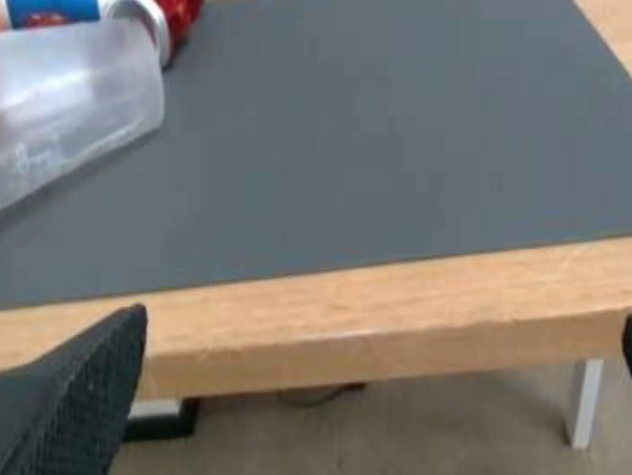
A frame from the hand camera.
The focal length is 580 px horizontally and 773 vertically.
[request] From where this photo was taken, how far away is the spot at 565,454? (Unit: millimetres)
[reply] 1030 mm
[request] From where this photo was taken, how far away is the spot at 406,473? (Unit: millimetres)
[reply] 1052 mm
[request] From where this photo was taken, how far away is the spot at 404,293? (Unit: millimetres)
[reply] 242 mm
[request] From where this photo was taken, how far away is the spot at 421,352? (Unit: millimetres)
[reply] 228 mm
[request] From where this photo was taken, how far away is the spot at 511,426? (Unit: millimetres)
[reply] 1089 mm
